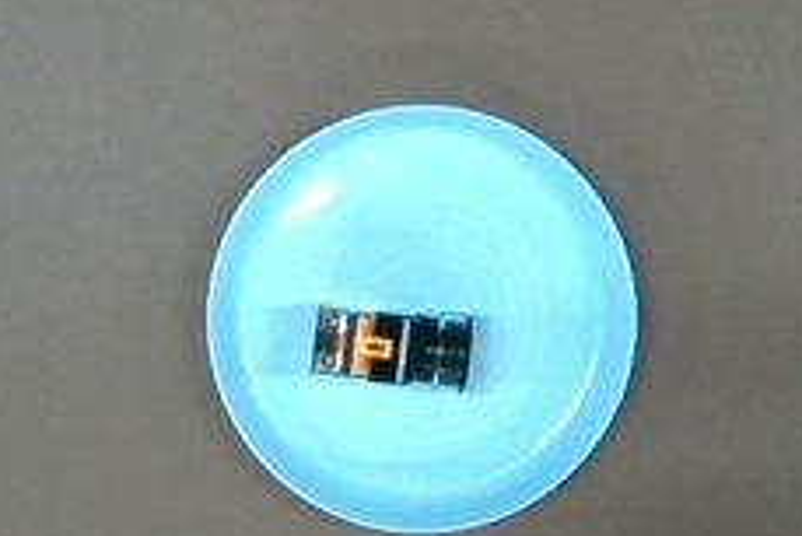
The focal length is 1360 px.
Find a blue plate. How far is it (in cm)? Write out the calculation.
Pixel: (404, 211)
Opposite edges: (271, 471), (573, 168)
Span in the image = √((573 − 271)² + (471 − 168)²) = 428 px
Real span ≈ 18.7 cm
Depth = focal length × real span / span in the image = 1360 × 18.7 / 428 = 59.4 cm
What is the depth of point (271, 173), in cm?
59.3
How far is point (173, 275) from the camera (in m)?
0.608
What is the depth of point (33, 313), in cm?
60.8
